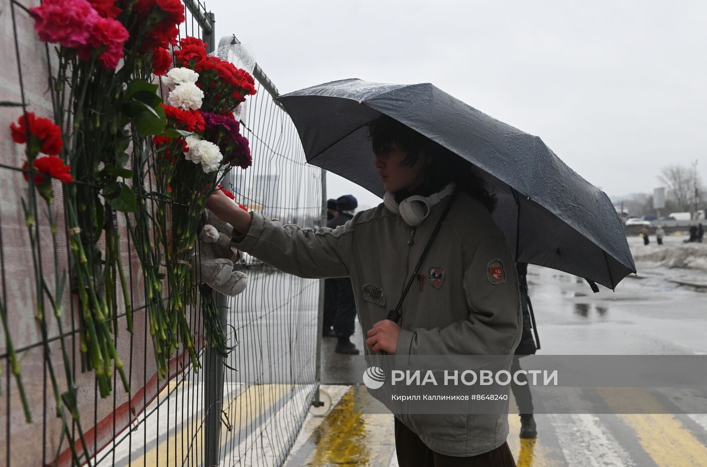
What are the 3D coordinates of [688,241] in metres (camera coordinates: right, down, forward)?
(20.82, 0.50, 38.00)

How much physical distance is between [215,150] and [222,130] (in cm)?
12

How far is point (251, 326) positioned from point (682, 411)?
3.92 m

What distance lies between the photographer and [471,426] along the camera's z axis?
219cm

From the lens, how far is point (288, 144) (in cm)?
410

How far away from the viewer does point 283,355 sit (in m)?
4.36

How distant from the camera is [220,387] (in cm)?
267

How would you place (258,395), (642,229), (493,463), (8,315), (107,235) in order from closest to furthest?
(8,315) → (107,235) → (493,463) → (258,395) → (642,229)

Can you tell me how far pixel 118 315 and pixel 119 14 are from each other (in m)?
0.73

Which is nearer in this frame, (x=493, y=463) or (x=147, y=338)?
(x=147, y=338)

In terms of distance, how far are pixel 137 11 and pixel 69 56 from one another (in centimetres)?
21

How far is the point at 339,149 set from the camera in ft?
9.72

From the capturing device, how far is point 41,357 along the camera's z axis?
1.27 m

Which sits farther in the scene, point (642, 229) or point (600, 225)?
point (642, 229)

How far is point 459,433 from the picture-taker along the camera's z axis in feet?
7.13

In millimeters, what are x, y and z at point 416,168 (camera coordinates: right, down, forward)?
(241, -248, 2322)

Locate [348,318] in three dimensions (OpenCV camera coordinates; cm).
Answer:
(-7, 106, 761)

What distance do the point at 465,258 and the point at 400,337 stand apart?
373mm

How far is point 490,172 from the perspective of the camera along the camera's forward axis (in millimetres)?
1907

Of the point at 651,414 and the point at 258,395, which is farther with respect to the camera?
the point at 651,414

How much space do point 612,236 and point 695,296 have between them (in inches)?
538

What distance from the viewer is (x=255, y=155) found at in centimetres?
305

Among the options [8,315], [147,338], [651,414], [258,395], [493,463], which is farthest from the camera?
[651,414]
